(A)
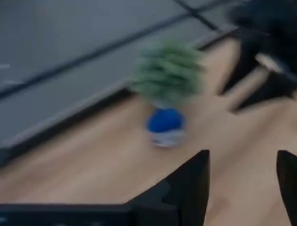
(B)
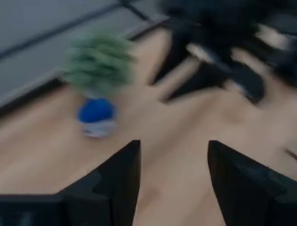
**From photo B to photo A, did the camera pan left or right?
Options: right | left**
left

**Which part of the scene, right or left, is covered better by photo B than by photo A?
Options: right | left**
right

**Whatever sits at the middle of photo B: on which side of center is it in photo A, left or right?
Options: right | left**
right

